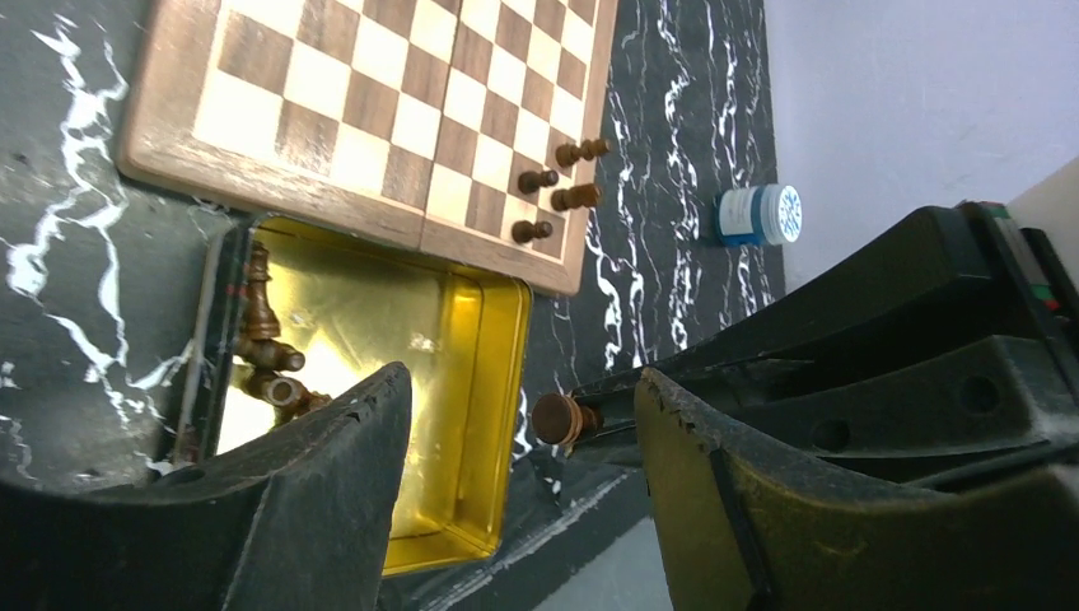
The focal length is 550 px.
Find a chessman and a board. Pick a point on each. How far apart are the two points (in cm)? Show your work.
Chessman: at (267, 353), depth: about 26.9 cm
Board: at (361, 115), depth: about 29.3 cm
Offset in the image plane: about 13.1 cm
Depth offset = 29.3 - 26.9 = 2.4 cm
Distance = sqrt(offset in the image plane^2 + depth offset^2) = sqrt(13.1^2 + 2.4^2) = 13.3 cm
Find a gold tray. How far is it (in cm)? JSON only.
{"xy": [375, 306], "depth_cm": 32.5}
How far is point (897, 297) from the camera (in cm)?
13.5
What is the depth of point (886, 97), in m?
0.638
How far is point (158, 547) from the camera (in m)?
0.049
